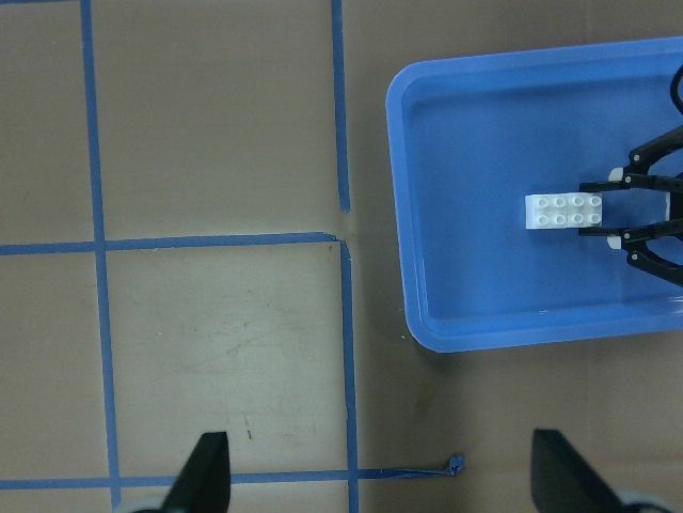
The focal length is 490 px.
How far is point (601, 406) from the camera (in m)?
0.495
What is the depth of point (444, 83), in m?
0.459
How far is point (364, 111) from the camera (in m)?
0.479
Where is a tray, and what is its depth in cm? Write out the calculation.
Location: (489, 130)
Edges: (532, 51), (559, 340)
Apparent size = sqrt((559 - 532)^2 + (340 - 51)^2) = 290 px
Actual size ≈ 26.3 cm
Depth = focal length * actual size / apparent size = 490 * 26.3 / 290 = 44.4 cm
